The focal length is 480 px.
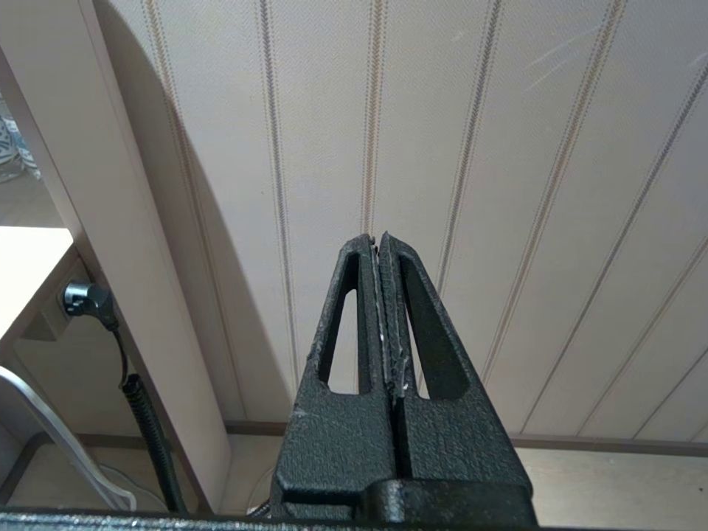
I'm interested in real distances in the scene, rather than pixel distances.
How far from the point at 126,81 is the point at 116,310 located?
0.266 m

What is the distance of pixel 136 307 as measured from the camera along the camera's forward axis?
56.3cm

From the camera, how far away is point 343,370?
87.3 centimetres

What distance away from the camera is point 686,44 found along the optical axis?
1.567 ft

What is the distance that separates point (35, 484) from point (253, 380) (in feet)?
1.766

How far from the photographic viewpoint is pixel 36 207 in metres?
0.515

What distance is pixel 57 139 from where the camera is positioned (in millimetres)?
405

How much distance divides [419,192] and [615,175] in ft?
0.755

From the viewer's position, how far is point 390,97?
53.3cm

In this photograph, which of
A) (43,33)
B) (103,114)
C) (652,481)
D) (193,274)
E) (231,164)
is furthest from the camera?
(652,481)

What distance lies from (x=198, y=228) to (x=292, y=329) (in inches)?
9.38

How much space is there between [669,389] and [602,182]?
0.447m

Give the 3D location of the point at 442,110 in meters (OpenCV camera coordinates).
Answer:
(0.098, -0.175, 0.539)

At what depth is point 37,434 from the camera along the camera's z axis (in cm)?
105.8

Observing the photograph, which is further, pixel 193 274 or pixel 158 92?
pixel 193 274

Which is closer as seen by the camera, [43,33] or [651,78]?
[43,33]

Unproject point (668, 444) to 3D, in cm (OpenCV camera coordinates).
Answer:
(60.0, 34.2, 92.1)

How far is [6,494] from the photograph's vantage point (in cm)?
94.5

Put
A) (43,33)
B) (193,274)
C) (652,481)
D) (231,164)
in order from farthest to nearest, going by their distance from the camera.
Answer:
(652,481), (193,274), (231,164), (43,33)

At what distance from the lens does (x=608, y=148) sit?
0.550 metres

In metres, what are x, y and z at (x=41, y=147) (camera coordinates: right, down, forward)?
(-0.267, -0.101, 0.389)

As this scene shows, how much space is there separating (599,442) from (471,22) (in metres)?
0.821

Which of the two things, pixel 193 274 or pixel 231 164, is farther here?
pixel 193 274
